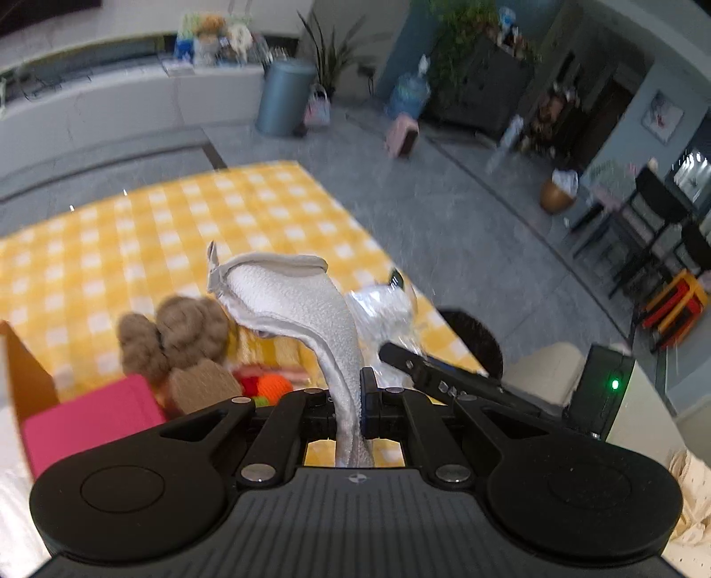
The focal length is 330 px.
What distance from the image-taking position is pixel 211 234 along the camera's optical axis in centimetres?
43.3

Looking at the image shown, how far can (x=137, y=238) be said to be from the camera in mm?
382

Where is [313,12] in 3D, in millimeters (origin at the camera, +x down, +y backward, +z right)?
(-1610, -1358, -245)

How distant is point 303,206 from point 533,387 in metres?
0.541

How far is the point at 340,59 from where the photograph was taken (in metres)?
1.549

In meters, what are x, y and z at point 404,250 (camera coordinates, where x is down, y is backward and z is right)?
(-0.168, -1.231, 0.179)

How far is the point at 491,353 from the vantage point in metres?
0.741

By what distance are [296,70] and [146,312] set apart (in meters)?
1.395

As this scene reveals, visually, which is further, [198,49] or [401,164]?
[401,164]

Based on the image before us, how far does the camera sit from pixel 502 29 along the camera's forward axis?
1.889 m

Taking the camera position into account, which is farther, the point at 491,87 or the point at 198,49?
the point at 491,87

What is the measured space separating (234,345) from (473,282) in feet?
3.589

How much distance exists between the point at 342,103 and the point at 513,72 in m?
1.681

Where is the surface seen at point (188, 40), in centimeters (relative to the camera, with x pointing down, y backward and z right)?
(-123.8, -108.8, -81.6)

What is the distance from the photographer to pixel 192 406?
0.755 ft

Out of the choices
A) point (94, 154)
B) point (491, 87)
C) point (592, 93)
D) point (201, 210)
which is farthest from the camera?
point (592, 93)

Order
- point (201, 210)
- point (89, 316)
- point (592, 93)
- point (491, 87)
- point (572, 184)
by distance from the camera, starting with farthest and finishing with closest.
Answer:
point (592, 93), point (491, 87), point (572, 184), point (201, 210), point (89, 316)

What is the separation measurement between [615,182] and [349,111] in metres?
1.970

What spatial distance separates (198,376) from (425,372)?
185 mm

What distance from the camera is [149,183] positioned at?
3.319ft

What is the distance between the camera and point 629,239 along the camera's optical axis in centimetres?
158.3

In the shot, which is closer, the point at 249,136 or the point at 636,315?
the point at 249,136

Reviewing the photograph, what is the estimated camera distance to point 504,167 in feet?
8.118
